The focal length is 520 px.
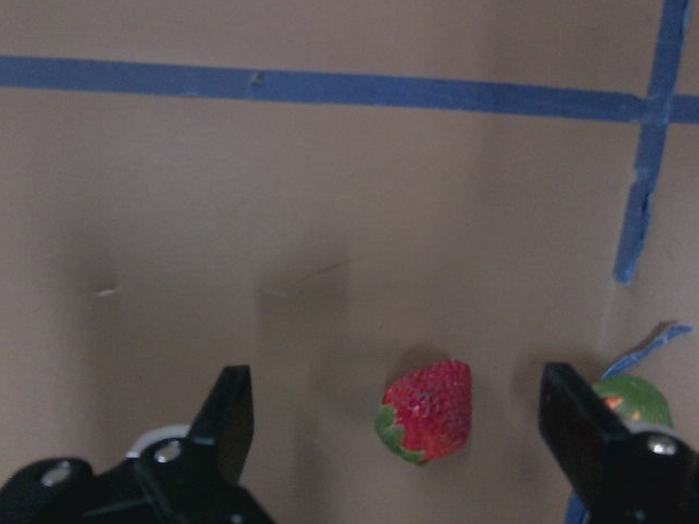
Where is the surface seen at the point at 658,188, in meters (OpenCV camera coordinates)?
(0.110, -0.026, 0.181)

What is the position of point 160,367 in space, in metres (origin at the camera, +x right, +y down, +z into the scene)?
(-0.069, 0.038, 0.189)

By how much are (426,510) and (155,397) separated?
4.56 inches

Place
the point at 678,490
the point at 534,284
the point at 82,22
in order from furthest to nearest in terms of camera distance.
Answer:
1. the point at 534,284
2. the point at 82,22
3. the point at 678,490

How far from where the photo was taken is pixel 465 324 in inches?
7.48

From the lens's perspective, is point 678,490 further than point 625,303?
No

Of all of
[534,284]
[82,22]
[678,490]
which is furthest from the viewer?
[534,284]

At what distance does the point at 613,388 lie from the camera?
0.18 m

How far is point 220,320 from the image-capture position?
7.30 inches

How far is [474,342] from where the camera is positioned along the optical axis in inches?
7.57

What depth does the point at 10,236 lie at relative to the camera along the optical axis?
0.574 ft

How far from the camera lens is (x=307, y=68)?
0.17 meters

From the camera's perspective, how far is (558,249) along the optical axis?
0.606ft

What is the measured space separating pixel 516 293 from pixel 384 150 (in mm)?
71

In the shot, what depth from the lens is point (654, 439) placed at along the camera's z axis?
4.42 inches

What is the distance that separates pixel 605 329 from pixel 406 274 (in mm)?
80

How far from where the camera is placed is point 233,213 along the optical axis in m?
0.18

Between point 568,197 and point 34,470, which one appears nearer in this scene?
point 34,470

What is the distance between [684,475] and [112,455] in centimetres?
18.6

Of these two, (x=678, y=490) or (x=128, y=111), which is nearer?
(x=678, y=490)

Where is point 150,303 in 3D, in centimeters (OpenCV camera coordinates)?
(-7.0, 1.5, 18.3)

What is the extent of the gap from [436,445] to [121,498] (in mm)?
102

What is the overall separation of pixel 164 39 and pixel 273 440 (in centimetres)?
14.6
